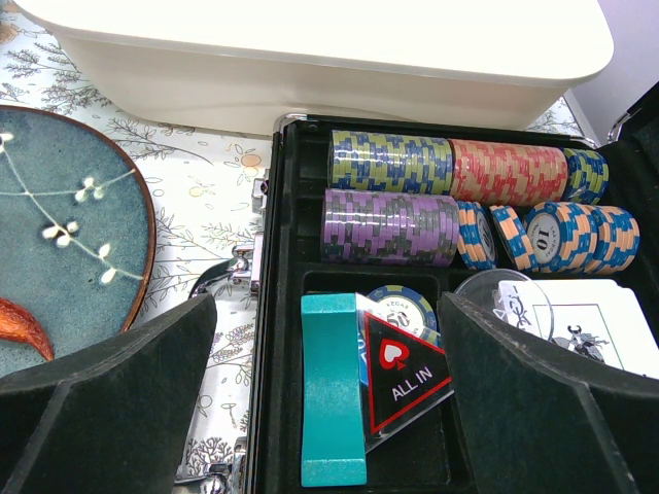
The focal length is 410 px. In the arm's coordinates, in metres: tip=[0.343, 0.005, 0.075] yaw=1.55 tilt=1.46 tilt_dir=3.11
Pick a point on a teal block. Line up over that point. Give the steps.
Teal block: pixel (333, 427)
Where the gripper would land: (319, 336)
Error right in the picture ≈ 0.007 m
Error up in the picture ≈ -0.036 m
Picture right, in the arm's axes = (cos(yaw), sin(yaw)) = (cos(1.55), sin(1.55)) = (0.021, 1.000)
Picture up, in the arm's axes = (-sin(yaw), cos(yaw)) = (-1.000, 0.021)
Move = error right × picture right + error up × picture up = 0.007 × (0.021, 1.000) + (-0.036) × (-1.000, 0.021) = (0.036, 0.006) m
Target = tip + move = (0.343, 0.005) + (0.036, 0.006) = (0.379, 0.011) m
Distance to move = √(0.036² + 0.006²) = 0.036 m
Already lined up (within 0.02 m)? 0.036 ≥ 0.02, so no
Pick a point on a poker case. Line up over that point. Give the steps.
Poker case: pixel (424, 458)
Where the gripper would land: (319, 336)
Error right in the picture ≈ 0.050 m
Error up in the picture ≈ -0.044 m
Picture right, in the arm's axes = (cos(yaw), sin(yaw)) = (cos(1.55), sin(1.55)) = (0.021, 1.000)
Picture up, in the arm's axes = (-sin(yaw), cos(yaw)) = (-1.000, 0.021)
Move = error right × picture right + error up × picture up = 0.050 × (0.021, 1.000) + (-0.044) × (-1.000, 0.021) = (0.045, 0.049) m
Target = tip + move = (0.343, 0.005) + (0.045, 0.049) = (0.388, 0.054) m
Distance to move = √(0.045² + 0.049²) = 0.067 m
Already lined up (within 0.02 m)? 0.067 ≥ 0.02, so no
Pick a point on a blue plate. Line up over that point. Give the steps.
Blue plate: pixel (80, 280)
Where the gripper would land: (319, 336)
Error right in the picture ≈ -0.117 m
Error up in the picture ≈ 0.031 m
Picture right, in the arm's axes = (cos(yaw), sin(yaw)) = (cos(1.55), sin(1.55)) = (0.021, 1.000)
Picture up, in the arm's axes = (-sin(yaw), cos(yaw)) = (-1.000, 0.021)
Move = error right × picture right + error up × picture up = -0.117 × (0.021, 1.000) + 0.031 × (-1.000, 0.021) = (-0.033, -0.116) m
Target = tip + move = (0.343, 0.005) + (-0.033, -0.116) = (0.310, -0.111) m
Distance to move = √((-0.033)² + (-0.116)²) = 0.121 m
Already lined up (within 0.02 m)? 0.121 ≥ 0.02, so no
